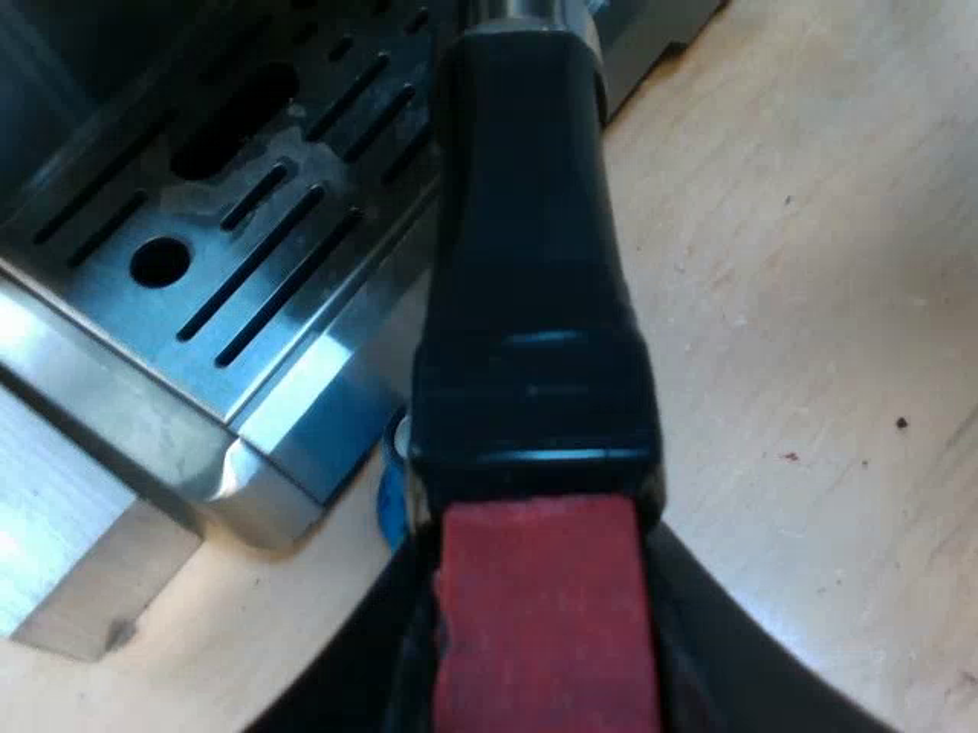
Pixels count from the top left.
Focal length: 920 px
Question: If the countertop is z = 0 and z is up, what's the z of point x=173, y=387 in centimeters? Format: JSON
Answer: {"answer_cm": 5.6}

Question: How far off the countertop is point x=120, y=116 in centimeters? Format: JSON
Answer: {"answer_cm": 5.7}

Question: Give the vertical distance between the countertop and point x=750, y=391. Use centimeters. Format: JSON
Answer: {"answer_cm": 0.0}

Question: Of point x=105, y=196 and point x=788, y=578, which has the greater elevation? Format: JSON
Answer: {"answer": "point x=105, y=196"}

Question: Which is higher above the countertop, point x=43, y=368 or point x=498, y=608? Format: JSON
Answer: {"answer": "point x=498, y=608"}

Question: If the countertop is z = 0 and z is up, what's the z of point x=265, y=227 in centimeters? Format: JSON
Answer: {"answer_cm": 5.7}

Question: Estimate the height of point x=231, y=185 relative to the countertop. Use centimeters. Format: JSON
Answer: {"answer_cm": 5.7}

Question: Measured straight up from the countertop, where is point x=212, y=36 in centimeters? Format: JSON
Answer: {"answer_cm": 5.7}

